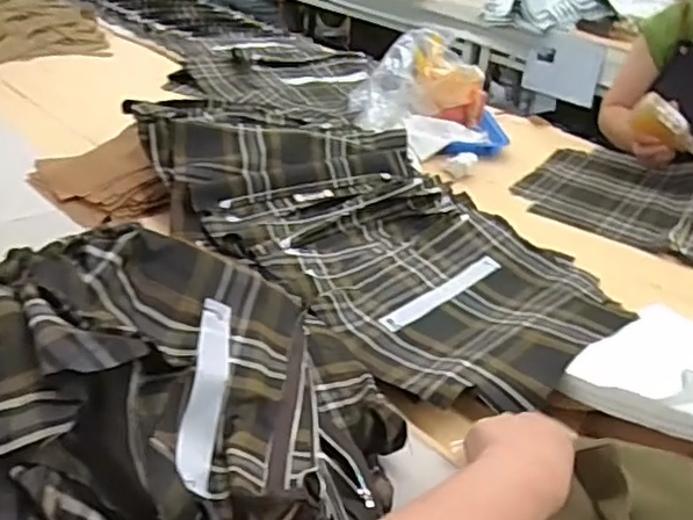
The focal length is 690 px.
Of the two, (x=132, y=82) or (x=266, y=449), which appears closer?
(x=266, y=449)

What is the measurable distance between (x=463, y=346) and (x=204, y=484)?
36.6 centimetres

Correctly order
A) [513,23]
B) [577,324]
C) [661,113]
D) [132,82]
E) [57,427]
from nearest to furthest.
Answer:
[57,427], [577,324], [661,113], [132,82], [513,23]

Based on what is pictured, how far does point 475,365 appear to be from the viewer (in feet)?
2.254

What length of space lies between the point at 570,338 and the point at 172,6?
1.777 m

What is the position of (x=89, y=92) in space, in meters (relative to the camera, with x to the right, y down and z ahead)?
(-0.503, -0.330, 1.384)

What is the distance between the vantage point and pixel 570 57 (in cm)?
242.7

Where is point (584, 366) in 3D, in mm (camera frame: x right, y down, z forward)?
(232, 104, 664)

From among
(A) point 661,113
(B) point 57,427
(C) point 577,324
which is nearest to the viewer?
(B) point 57,427

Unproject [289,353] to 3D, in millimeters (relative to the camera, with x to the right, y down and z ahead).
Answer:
(-49, 82, 606)

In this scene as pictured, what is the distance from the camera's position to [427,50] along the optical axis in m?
1.223

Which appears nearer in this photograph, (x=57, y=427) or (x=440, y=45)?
(x=57, y=427)

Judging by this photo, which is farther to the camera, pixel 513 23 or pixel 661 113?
pixel 513 23

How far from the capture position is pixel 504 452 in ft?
1.430

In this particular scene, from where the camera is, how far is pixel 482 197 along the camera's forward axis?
3.621 feet

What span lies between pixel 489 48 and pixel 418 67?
63.06 inches

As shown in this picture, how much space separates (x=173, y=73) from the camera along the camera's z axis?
1.487m

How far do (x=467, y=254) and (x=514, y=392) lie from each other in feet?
0.918

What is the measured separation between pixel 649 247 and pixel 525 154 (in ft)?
1.159

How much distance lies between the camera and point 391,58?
122.5 cm

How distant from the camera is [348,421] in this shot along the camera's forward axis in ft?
1.893

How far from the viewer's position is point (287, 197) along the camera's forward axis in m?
1.008

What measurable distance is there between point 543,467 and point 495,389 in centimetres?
23.2
